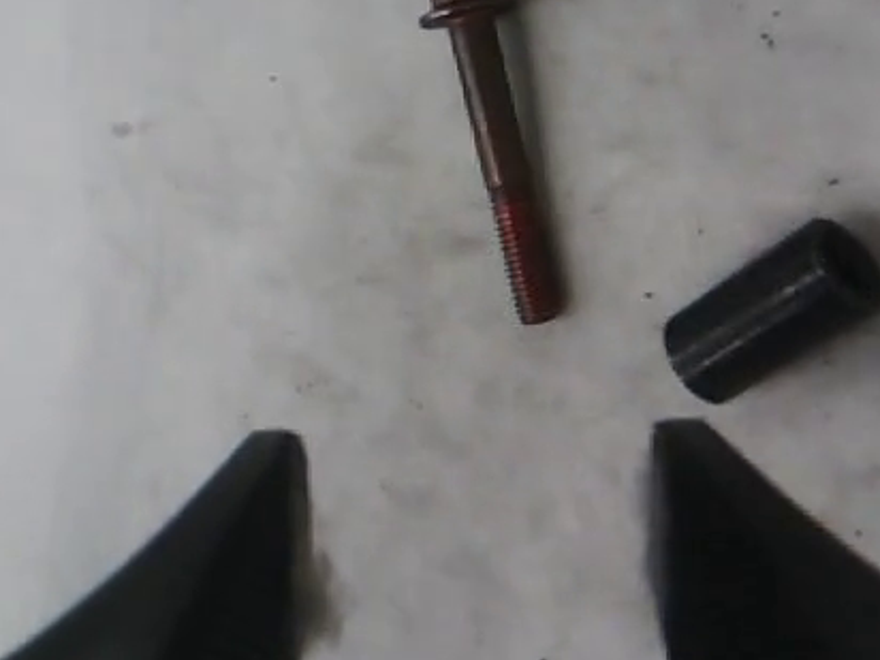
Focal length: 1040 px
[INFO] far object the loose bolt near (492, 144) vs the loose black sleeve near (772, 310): the loose bolt
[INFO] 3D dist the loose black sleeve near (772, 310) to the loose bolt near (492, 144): 69 mm
